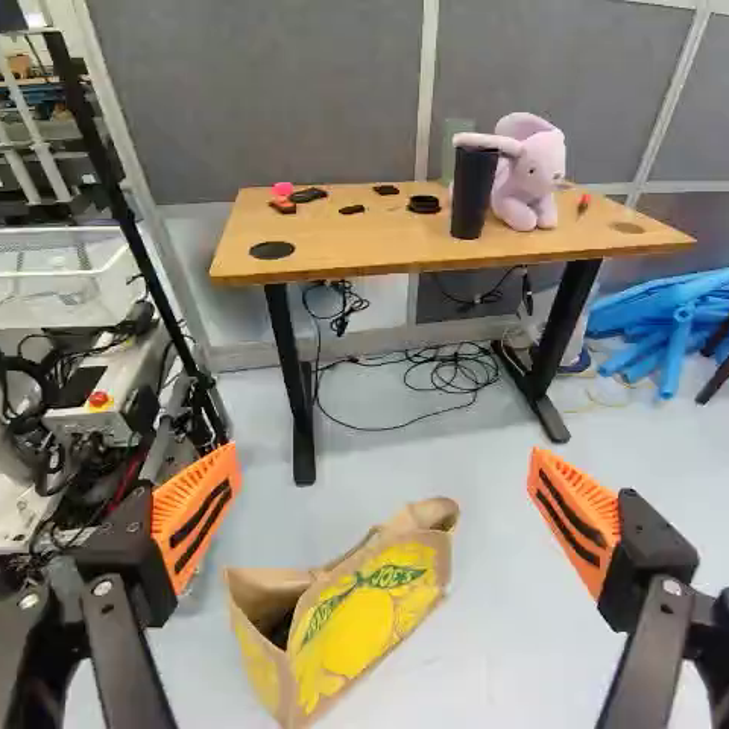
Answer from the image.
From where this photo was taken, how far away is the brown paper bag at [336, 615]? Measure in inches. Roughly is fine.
around 27 in
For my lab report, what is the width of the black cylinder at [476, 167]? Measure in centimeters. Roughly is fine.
around 7 cm
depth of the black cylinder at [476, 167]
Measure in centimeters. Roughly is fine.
around 70 cm
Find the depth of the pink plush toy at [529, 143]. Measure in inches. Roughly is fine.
around 30 in
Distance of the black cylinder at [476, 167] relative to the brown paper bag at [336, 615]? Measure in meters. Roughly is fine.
around 0.91 m
